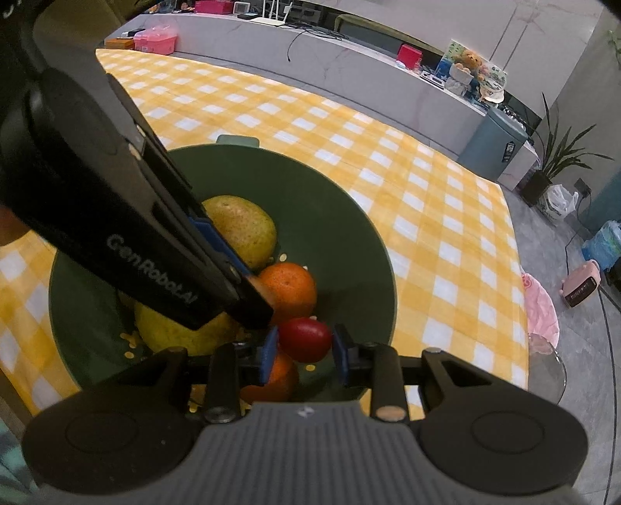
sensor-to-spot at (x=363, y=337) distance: 15.6 centimetres.
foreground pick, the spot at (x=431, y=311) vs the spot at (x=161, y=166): The spot at (x=161, y=166).
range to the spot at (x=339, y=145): 37.9 centimetres.
